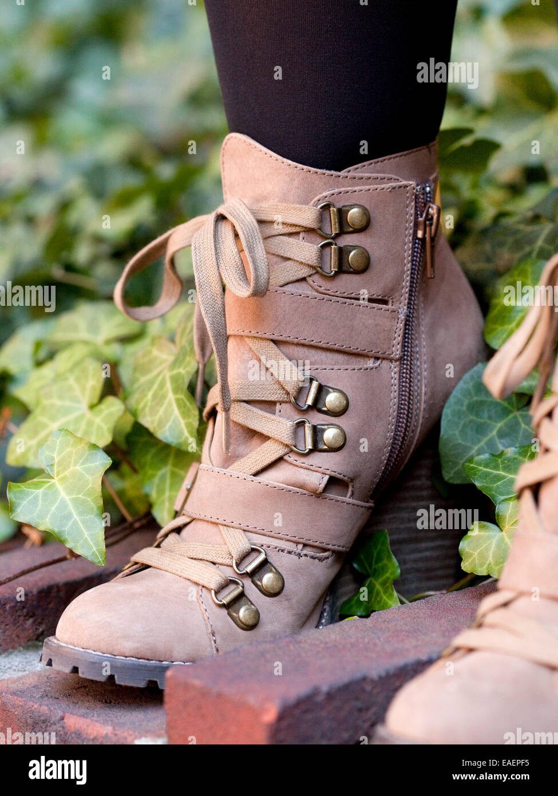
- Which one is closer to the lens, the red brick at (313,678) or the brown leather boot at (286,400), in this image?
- The red brick sits closer.
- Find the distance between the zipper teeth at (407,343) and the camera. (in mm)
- Approximately 502 mm.
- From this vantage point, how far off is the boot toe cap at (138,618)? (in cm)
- Close to 44.2 cm.
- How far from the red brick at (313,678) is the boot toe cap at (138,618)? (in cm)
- Close to 8.6 cm.
